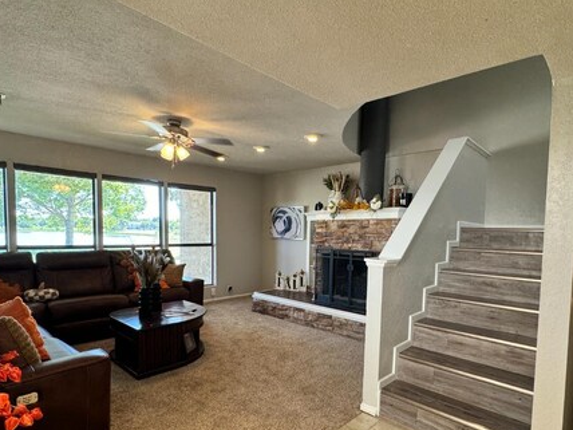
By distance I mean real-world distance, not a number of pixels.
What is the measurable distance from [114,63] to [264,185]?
4720mm

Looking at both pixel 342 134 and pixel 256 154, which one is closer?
pixel 342 134

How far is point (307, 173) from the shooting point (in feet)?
20.8

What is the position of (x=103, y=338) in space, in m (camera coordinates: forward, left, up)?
(4.06, 2.19, -1.51)

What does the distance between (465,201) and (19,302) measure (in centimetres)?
393

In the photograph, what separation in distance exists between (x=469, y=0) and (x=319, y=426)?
2407 millimetres

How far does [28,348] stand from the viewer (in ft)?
6.08

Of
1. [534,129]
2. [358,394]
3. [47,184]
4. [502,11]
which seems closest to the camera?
[502,11]

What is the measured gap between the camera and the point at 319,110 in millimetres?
3249

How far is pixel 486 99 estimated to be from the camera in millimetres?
4303

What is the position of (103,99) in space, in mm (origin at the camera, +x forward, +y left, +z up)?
(3192, 1581, 974)

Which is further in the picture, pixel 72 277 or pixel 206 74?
pixel 72 277

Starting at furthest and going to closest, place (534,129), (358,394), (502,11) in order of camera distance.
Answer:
(534,129)
(358,394)
(502,11)

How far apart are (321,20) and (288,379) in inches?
105

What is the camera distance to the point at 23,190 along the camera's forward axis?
15.2 feet

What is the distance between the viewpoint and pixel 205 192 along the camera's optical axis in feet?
21.0

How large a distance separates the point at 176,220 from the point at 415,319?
4.58m

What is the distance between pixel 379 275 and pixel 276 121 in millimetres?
2004

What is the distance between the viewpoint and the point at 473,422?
189cm

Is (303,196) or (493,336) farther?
(303,196)

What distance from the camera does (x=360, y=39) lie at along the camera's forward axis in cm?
146

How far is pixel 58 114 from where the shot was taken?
3698 mm

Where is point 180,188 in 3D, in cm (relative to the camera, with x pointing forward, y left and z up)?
(608, 182, 41)
